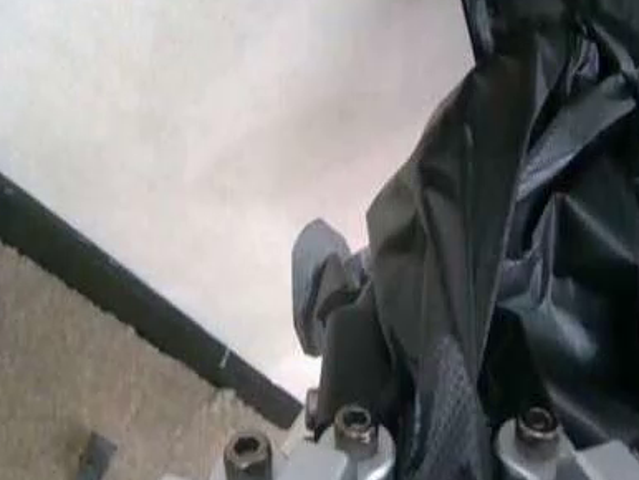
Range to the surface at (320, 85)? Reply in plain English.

Roughly 0.347m from the viewpoint.

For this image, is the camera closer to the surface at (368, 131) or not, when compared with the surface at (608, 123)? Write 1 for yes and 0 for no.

0

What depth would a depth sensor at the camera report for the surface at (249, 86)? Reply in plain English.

I'd estimate 0.352m.

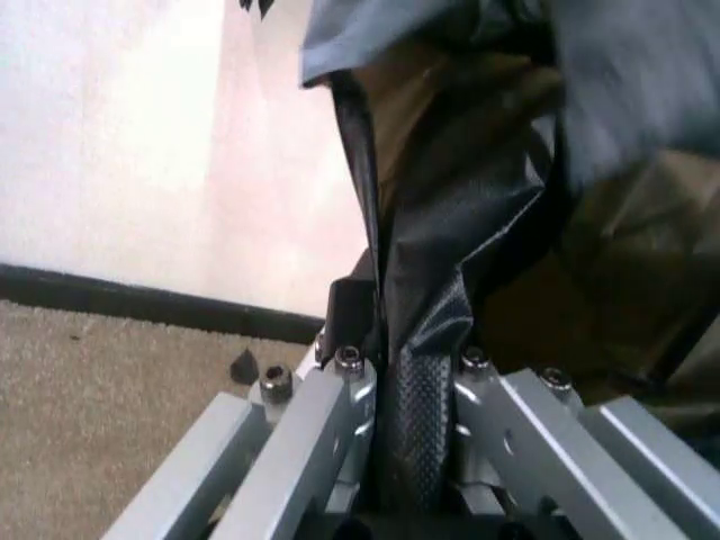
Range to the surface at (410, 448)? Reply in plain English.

Roughly 0.089m from the viewpoint.

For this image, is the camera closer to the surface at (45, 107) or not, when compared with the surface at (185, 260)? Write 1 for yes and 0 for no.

1

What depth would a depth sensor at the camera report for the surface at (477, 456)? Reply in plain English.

I'd estimate 0.089m.

